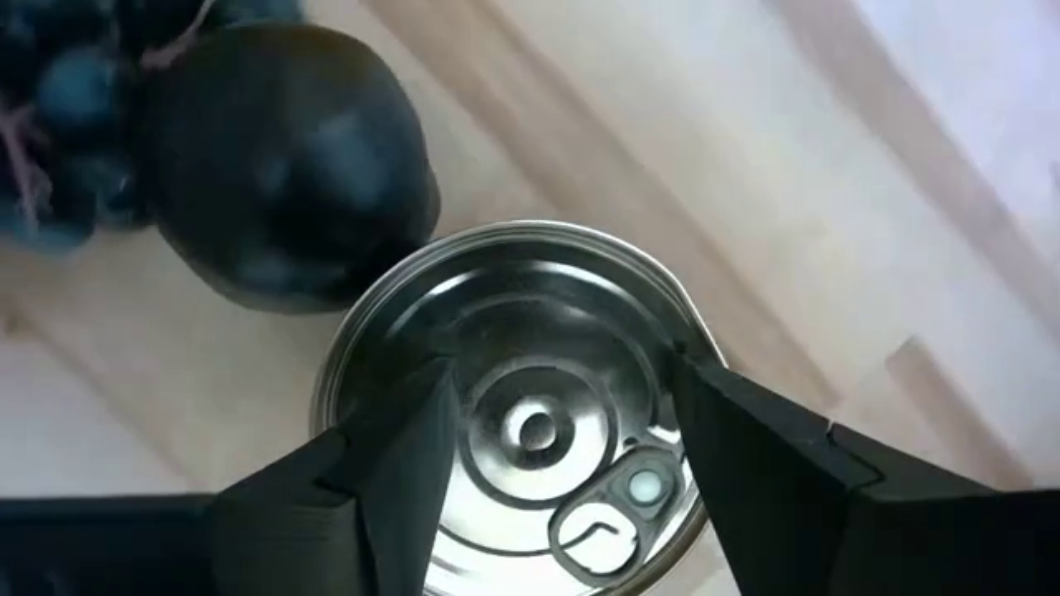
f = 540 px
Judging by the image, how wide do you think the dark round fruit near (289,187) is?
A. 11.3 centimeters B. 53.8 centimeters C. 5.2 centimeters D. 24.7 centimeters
C
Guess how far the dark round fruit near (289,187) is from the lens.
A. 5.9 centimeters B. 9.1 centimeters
B
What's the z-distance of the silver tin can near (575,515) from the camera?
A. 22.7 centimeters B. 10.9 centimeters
B
